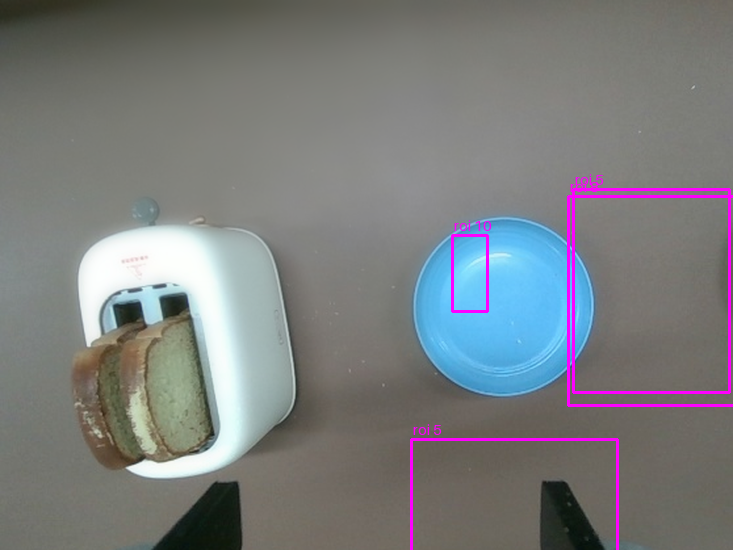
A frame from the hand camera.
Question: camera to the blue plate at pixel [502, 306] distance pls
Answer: ~581 millimeters

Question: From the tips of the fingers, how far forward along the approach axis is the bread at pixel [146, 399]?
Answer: ~208 millimeters

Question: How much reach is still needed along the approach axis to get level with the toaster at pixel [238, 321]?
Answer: ~294 millimeters

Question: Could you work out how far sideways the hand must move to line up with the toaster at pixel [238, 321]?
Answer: 157 millimeters left

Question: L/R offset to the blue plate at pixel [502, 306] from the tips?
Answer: 98 millimeters right

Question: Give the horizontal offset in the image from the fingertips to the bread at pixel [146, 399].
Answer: 196 millimeters left

